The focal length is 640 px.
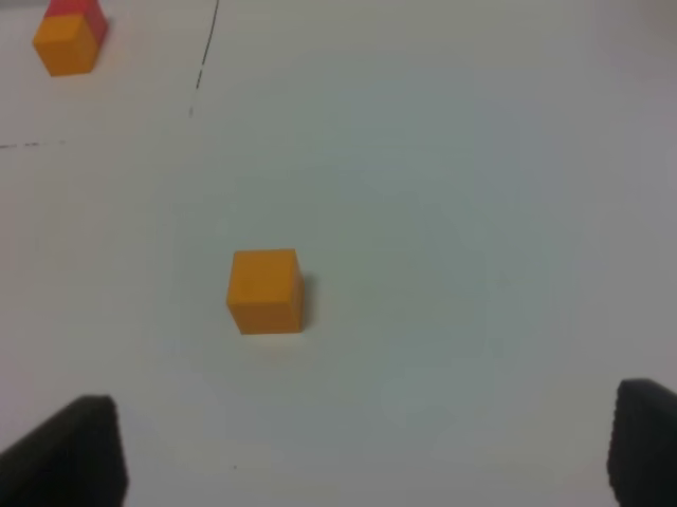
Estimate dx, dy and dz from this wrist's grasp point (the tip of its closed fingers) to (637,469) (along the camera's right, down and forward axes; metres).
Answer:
(0.047, 0.006, -0.010)

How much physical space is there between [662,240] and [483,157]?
13.8 centimetres

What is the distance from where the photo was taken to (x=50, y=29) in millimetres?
609

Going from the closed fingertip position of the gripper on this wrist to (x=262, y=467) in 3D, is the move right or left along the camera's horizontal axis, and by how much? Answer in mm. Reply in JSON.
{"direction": "left", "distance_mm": 46}

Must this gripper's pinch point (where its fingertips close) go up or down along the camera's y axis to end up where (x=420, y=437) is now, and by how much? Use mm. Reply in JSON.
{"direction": "down", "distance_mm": 71}

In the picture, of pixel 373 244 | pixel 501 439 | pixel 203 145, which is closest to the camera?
pixel 501 439

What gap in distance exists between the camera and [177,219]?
1.606 feet

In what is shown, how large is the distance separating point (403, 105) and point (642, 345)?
27.4 cm

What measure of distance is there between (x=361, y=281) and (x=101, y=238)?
0.205 meters

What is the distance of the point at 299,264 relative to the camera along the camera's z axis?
0.449m

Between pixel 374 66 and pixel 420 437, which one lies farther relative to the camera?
pixel 374 66

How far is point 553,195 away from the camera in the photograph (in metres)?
0.461

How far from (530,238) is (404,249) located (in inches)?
3.39

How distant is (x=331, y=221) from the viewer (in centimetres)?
47.0

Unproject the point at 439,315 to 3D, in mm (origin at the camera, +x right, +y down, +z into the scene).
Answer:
(66, 37, 409)

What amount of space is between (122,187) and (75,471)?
0.448 metres

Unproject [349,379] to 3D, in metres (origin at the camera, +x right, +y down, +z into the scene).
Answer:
(0.008, 0.075, 0.388)

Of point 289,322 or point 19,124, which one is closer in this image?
point 289,322

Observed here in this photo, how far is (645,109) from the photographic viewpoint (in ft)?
1.659

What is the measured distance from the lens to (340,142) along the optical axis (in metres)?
0.524

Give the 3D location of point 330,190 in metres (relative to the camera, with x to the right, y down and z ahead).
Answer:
(-0.004, -0.052, 0.490)

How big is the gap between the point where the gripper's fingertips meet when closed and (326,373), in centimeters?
27.6

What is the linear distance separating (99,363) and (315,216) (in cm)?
18.0

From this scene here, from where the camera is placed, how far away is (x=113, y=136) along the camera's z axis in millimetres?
560

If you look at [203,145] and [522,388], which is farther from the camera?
[203,145]

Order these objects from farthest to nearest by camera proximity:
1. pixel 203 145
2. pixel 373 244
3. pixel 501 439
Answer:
pixel 203 145
pixel 373 244
pixel 501 439

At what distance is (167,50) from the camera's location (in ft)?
2.089
